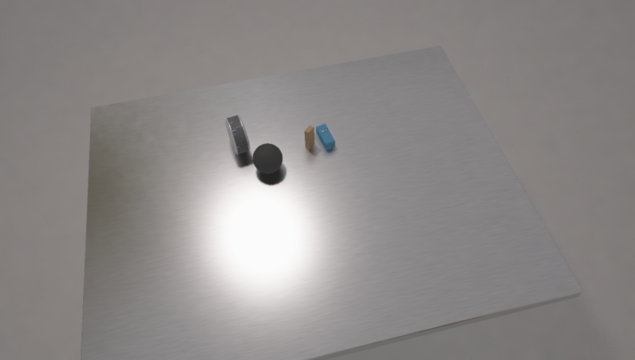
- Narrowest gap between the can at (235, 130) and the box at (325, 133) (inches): 6.4
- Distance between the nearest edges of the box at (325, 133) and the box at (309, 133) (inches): 0.6
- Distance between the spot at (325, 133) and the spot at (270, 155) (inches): 6.1
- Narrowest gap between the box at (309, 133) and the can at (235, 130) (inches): 4.9
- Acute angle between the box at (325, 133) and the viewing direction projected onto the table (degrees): 21
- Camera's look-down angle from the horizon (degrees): 55
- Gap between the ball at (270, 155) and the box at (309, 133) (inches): 2.6
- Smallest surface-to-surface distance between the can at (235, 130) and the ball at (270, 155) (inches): 0.7
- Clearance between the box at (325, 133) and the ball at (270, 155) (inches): 4.1
